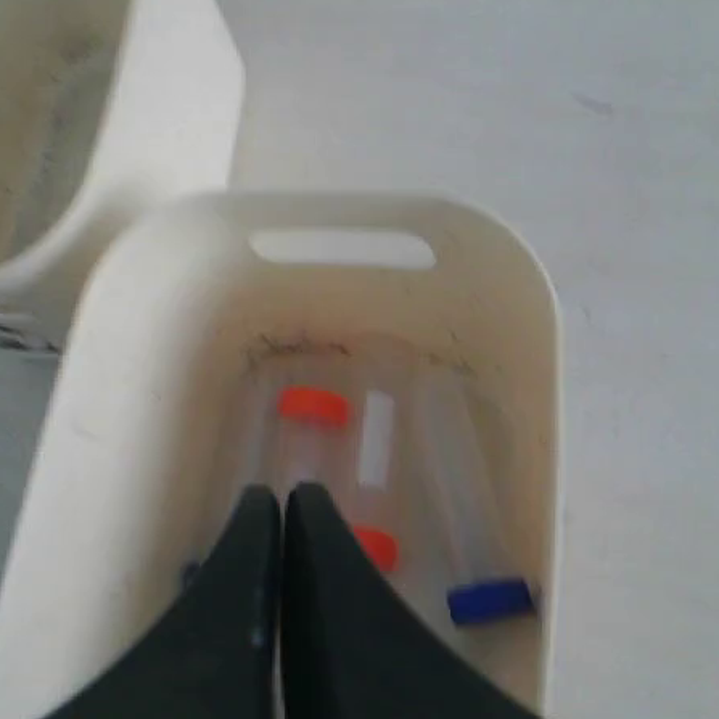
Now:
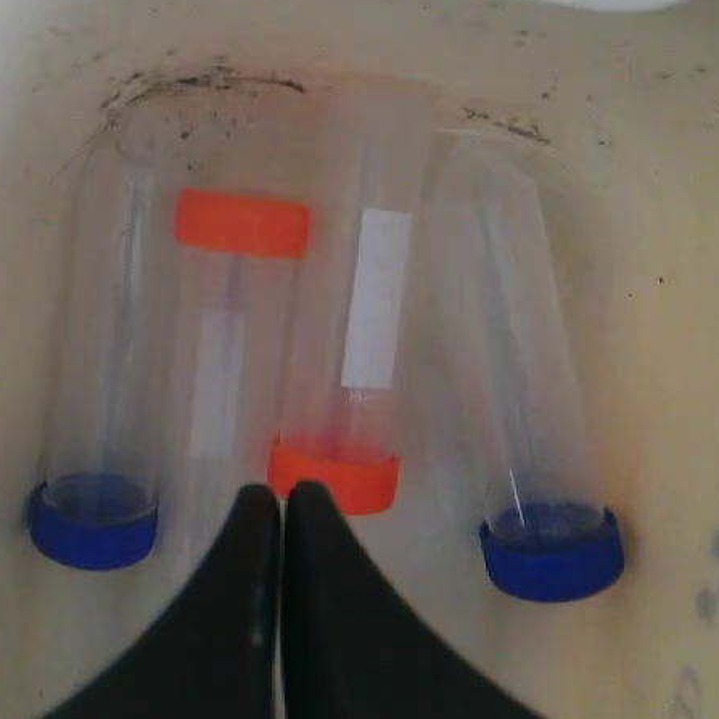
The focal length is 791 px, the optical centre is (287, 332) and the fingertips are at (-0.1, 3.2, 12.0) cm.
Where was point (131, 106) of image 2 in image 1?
[262, 360]
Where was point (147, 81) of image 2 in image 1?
[269, 343]
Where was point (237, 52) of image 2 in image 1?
[310, 325]
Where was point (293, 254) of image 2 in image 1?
[336, 422]
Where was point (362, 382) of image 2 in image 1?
[369, 481]
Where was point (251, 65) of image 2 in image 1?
[319, 336]
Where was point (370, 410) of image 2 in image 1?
[375, 500]
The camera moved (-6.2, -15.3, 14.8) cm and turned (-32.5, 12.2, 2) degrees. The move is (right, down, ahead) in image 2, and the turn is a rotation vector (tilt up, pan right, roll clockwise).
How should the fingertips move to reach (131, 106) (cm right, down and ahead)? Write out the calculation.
Same point in image 1: (262, 360)
Lens distortion: small
Corrected for the turn = (262, 360) rotated by (32.5, -12.2, -2) degrees = (58, -139)
Disparity in y = -139 - 106 = -245 px
Pixels from centre = -139 - 332 = -471 px
Depth = (focal length * move down - pixels from centre * move ahead) / disparity = (791 * (-15.3) - (-471) * 14.8) / (-245) = (-12102.3 - (-6970.8)) / (-245) = -5131.5 / (-245) = 20.9 cm
Right of the camera = (x - centre x) * depth / focal length = (131 - 287) * 20.9 / 791 = -4.1 cm
Down from the camera = (y - centre y) * depth / focal length = (106 - 332) * 20.9 / 791 = -6.0 cm
From the fingertips = (right, down, depth) - fingertips = (-4.1, -6.0, 20.9) - (-0.1, 3.2, 12.0) = (-4.0, -9.2, 8.9) cm
Between the fingers? no
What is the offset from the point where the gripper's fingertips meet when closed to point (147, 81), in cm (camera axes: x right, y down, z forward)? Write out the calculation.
Same point in image 1: (269, 343)
Lens distortion: small
Corrected for the turn = (269, 343) rotated by (32.5, -12.2, -2) degrees = (64, -162)
Disparity in y = -162 - 81 = -243 px
Pixels from centre = -162 - 332 = -494 px
Depth = (focal length * move down - pixels from centre * move ahead) / disparity = (791 * (-15.3) - (-494) * 14.8) / (-243) = (-12102.3 - (-7311.2)) / (-243) = -4791.1 / (-243) = 19.7 cm
Right of the camera = (x - centre x) * depth / focal length = (147 - 287) * 19.7 / 791 = -3.5 cm
Down from the camera = (y - centre y) * depth / focal length = (81 - 332) * 19.7 / 791 = -6.3 cm
From the fingertips = (right, down, depth) - fingertips = (-3.5, -6.3, 19.7) - (-0.1, 3.2, 12.0) = (-3.4, -9.5, 7.7) cm
Between the fingers? no
